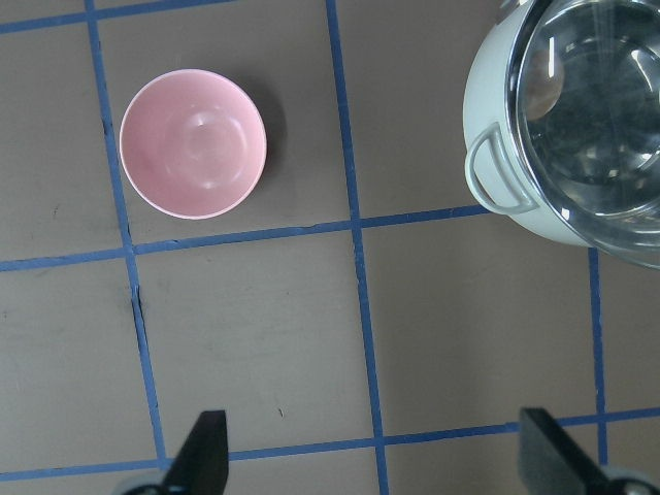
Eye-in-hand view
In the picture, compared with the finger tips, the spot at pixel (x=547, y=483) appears lower.
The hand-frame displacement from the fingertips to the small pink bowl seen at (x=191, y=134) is 0.155m left, 0.138m up and 0.334m forward.
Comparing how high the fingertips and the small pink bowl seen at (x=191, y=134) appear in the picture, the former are lower.
